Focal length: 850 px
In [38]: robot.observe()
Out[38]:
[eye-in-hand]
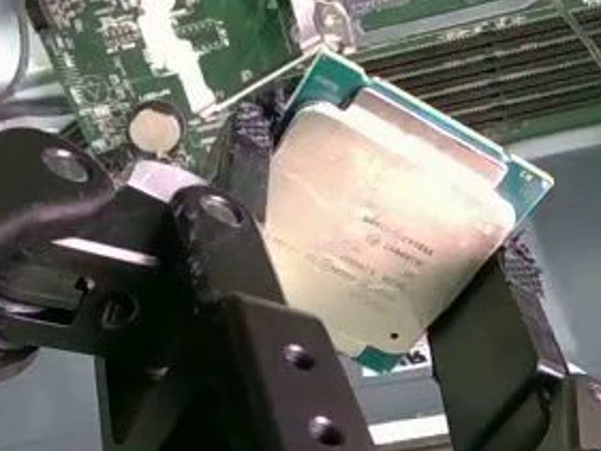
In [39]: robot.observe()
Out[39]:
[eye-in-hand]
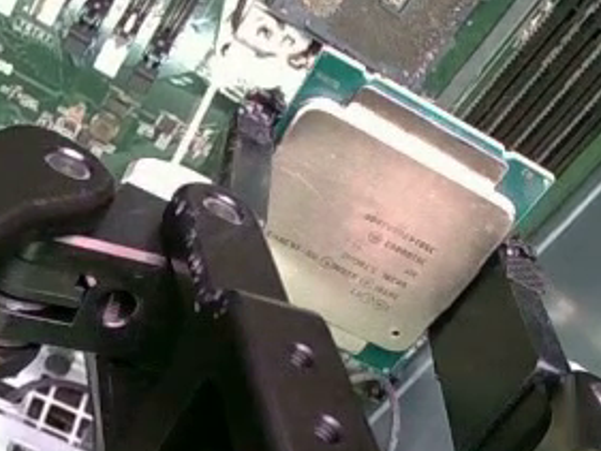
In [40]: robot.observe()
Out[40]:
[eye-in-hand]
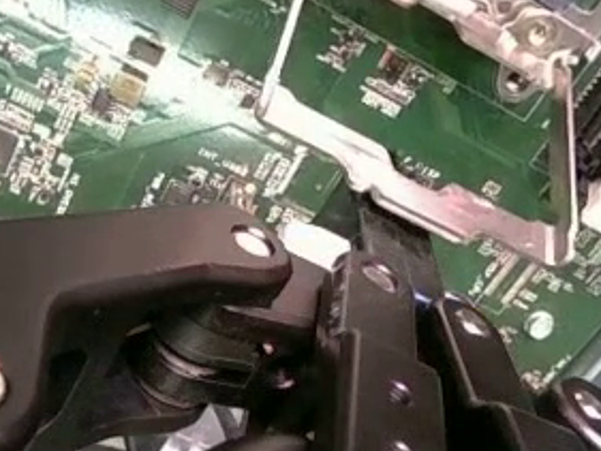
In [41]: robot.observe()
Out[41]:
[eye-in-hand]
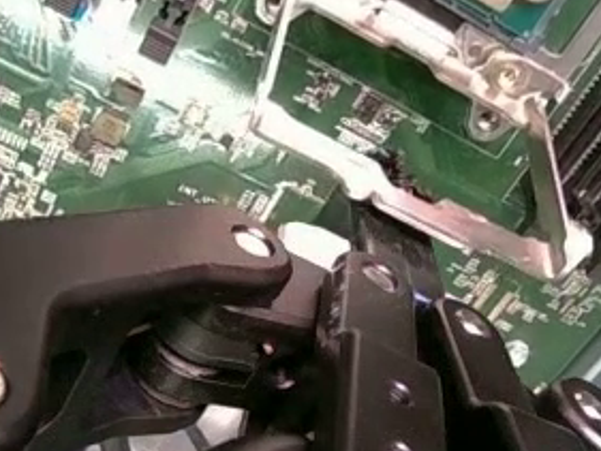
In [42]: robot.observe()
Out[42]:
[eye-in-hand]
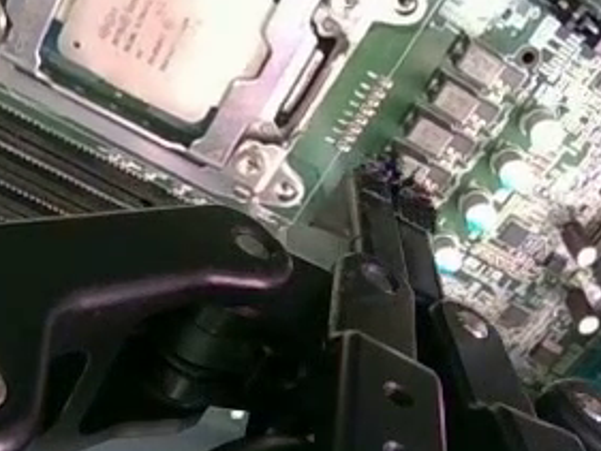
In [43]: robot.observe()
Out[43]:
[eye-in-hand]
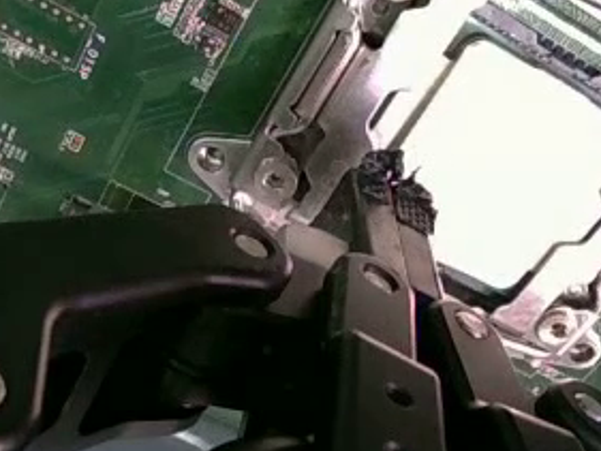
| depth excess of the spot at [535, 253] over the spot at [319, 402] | 7.7 centimetres. |
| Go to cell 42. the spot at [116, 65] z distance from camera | 19.8 centimetres. |
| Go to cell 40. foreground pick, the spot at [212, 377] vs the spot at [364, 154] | The spot at [212, 377]. |
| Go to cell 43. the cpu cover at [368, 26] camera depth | 15.3 centimetres. |
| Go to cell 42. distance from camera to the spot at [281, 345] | 11.2 centimetres. |
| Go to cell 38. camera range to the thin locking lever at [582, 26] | 30.8 centimetres. |
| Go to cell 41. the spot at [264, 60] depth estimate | 19.3 centimetres. |
